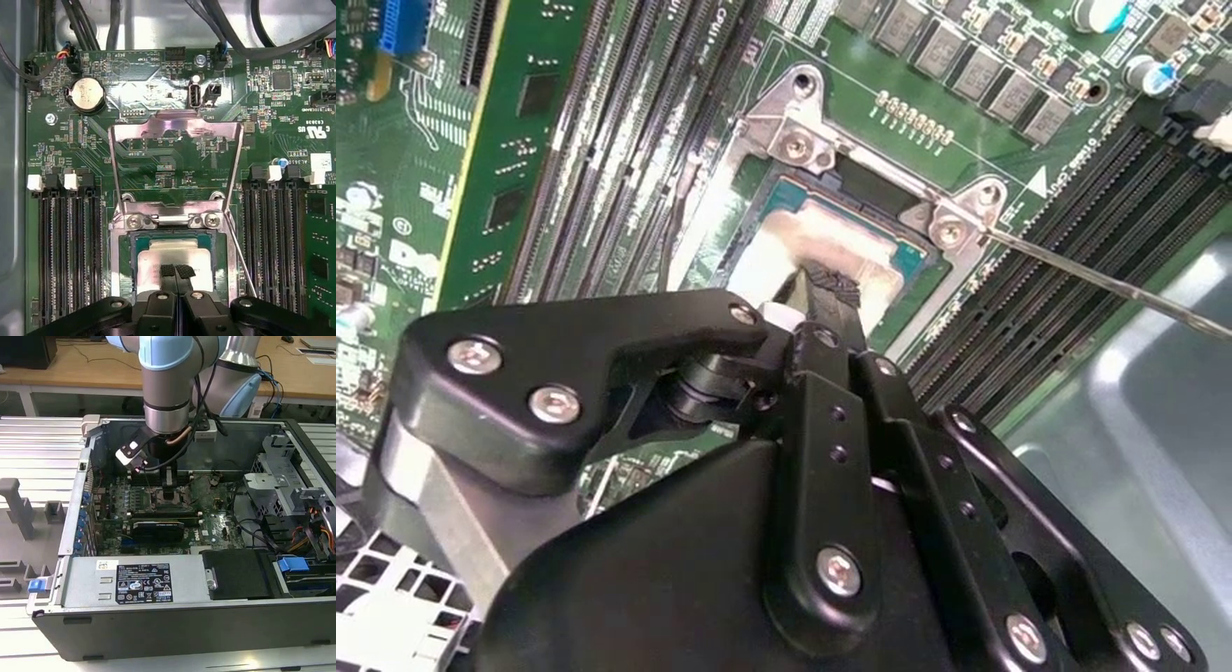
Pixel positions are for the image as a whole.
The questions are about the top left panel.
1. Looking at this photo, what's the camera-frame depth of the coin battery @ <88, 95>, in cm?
16.8 centimetres.
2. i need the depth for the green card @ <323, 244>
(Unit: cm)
15.1 centimetres.
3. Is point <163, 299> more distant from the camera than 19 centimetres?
No.
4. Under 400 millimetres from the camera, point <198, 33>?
Yes.
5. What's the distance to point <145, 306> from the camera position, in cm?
10.5 centimetres.
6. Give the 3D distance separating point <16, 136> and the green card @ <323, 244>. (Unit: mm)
186 millimetres.
